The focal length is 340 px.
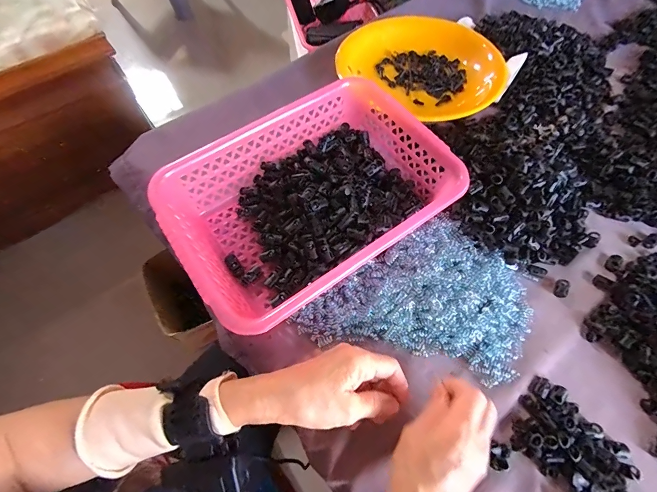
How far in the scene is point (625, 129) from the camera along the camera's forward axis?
0.496 meters

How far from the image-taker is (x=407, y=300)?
37.1cm

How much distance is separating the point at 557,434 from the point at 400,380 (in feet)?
0.554

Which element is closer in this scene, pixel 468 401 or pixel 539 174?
pixel 468 401

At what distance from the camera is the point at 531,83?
0.503 m

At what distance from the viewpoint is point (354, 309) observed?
372mm

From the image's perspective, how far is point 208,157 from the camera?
1.284 feet

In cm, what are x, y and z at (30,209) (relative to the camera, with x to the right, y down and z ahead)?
(-74.7, -9.1, 85.6)

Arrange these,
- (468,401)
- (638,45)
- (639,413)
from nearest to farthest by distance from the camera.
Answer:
(468,401)
(639,413)
(638,45)

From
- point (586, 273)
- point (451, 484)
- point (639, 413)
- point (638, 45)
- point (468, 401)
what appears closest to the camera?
point (451, 484)

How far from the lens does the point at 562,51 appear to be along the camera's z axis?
1.755 feet

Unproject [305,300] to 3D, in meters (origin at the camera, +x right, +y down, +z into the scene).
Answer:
(-0.021, 0.050, 0.315)

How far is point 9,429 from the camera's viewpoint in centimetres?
26.1

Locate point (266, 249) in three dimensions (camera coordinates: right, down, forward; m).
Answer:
(-0.073, 0.004, 0.403)

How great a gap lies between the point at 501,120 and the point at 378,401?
0.425 m

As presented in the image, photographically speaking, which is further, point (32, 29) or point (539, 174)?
point (32, 29)

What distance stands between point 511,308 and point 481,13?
0.559 metres

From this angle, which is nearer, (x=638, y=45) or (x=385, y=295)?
(x=385, y=295)

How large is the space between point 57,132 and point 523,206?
966 millimetres

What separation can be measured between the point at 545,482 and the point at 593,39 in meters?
0.692

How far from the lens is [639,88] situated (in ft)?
1.754

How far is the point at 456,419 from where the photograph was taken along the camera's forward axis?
273 mm

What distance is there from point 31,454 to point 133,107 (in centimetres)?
82.7
